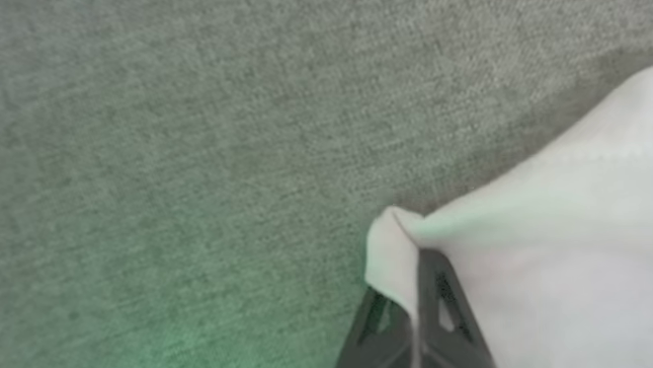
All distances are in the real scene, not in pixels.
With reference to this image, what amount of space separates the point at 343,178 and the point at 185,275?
0.122ft

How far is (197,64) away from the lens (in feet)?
0.348

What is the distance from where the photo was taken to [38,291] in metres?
0.109

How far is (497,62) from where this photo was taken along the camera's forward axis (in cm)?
10.1

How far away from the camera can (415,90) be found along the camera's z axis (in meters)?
0.102

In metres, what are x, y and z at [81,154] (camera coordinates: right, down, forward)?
(-0.048, -0.006, 0.108)

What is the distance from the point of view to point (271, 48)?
10.5 cm

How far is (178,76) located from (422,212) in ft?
0.185

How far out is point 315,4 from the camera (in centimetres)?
10.4

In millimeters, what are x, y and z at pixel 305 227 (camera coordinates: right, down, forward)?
(-4, 9, 105)

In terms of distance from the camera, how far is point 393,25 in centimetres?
10.3

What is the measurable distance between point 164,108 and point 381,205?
1.87 inches

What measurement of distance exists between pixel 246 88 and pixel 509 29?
5.6cm

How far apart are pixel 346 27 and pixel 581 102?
53 mm

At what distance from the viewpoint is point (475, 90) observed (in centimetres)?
10.1

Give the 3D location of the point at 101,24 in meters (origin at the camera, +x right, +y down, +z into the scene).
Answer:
(-0.044, -0.032, 0.108)

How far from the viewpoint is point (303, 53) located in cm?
10.4
